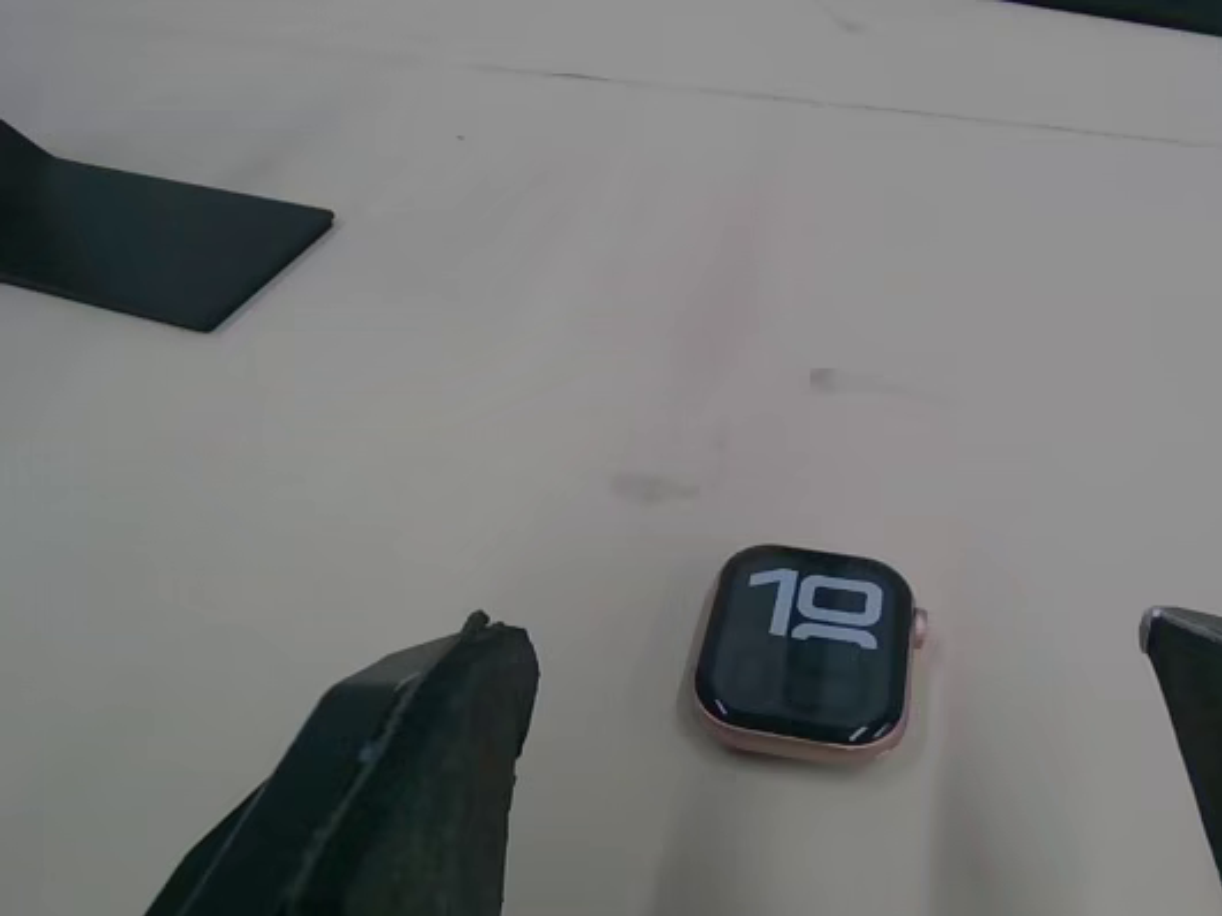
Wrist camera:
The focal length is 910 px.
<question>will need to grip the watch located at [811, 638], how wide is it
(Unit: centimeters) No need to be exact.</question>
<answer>3</answer>
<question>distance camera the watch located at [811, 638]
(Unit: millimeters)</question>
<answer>147</answer>
